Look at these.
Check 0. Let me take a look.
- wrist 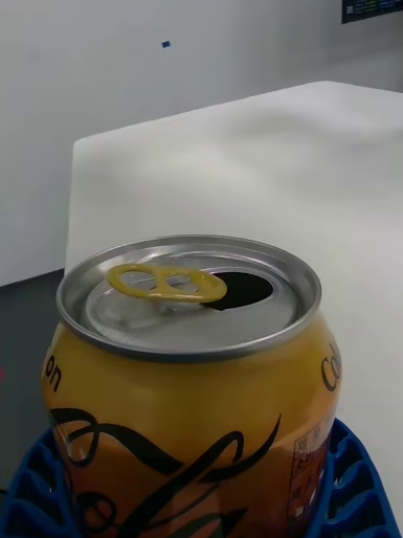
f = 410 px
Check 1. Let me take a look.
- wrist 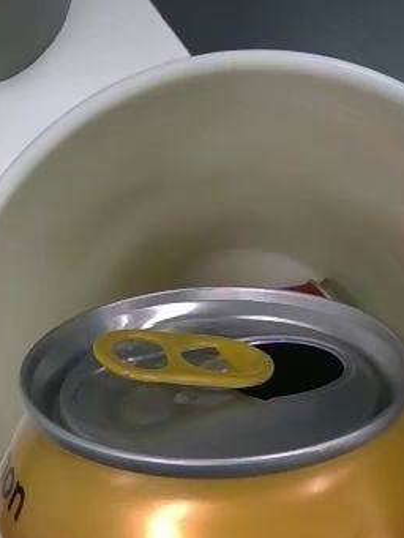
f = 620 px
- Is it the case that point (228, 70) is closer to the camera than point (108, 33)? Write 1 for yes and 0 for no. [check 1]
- 1
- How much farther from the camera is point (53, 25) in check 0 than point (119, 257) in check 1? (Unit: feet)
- 4.0 feet
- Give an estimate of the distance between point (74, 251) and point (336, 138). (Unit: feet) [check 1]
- ~0.4 feet
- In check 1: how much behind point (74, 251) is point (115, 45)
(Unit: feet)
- ~0.6 feet
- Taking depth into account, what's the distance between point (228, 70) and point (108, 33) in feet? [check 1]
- ~0.9 feet
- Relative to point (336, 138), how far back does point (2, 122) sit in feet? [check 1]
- ~0.8 feet
